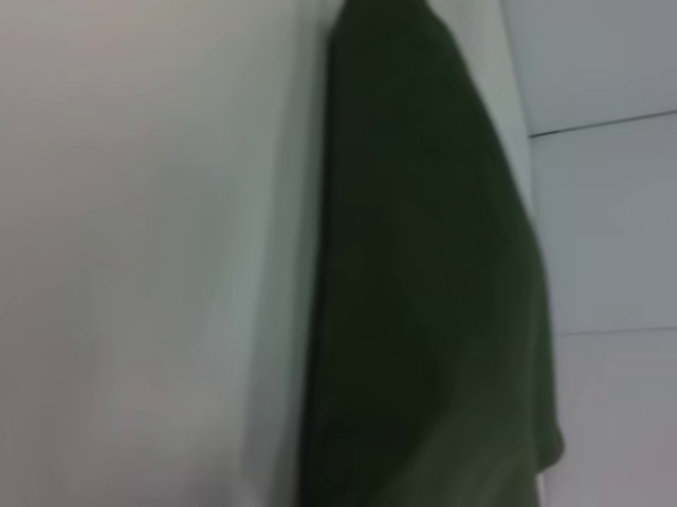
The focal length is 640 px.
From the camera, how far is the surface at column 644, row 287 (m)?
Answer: ~0.929 metres
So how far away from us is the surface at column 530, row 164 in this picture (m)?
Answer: ~1.096 metres
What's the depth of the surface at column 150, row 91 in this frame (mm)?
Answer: ~170 millimetres
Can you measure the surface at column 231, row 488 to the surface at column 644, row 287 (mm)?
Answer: ~886 millimetres
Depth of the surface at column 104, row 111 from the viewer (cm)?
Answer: ~15.3 centimetres
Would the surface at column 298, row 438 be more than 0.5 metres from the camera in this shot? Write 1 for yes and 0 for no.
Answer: 0
